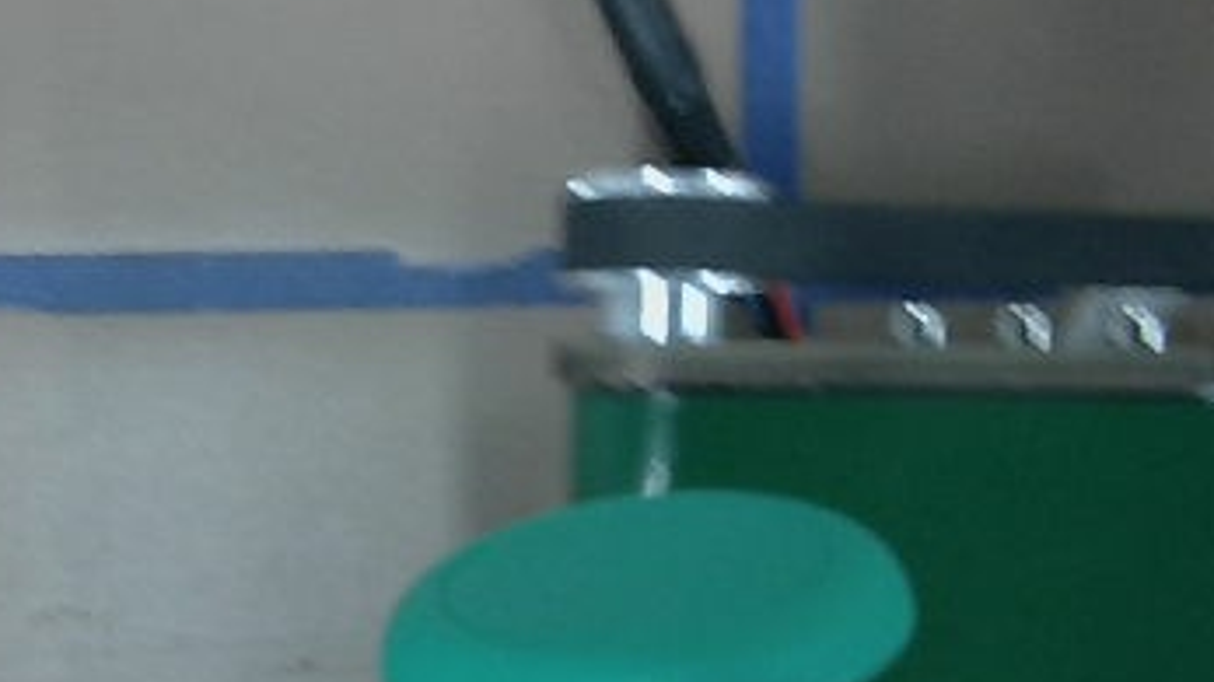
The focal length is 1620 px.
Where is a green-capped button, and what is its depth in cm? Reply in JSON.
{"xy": [624, 641], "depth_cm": 12.1}
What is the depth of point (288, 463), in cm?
26.9
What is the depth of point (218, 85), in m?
0.267
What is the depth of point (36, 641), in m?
0.268
